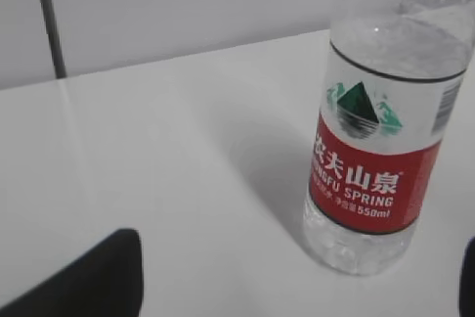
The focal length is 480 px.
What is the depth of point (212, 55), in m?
0.468
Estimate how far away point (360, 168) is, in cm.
21.9
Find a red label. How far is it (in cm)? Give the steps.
Location: (372, 193)
Edges: (312, 168), (424, 193)
Span in the image = sqrt((424 - 312)^2 + (193 - 168)^2) = 115 px
Real span: about 5.6 cm
Depth = focal length * real span / span in the image = 480 * 5.6 / 115 = 23.4 cm
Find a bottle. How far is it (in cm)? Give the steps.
Location: (410, 11)
Edges: (328, 68), (455, 100)
Span in the image = sqrt((455 - 328)^2 + (100 - 68)^2) = 131 px
Real span: about 5.6 cm
Depth = focal length * real span / span in the image = 480 * 5.6 / 131 = 20.5 cm
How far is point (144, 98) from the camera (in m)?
0.391
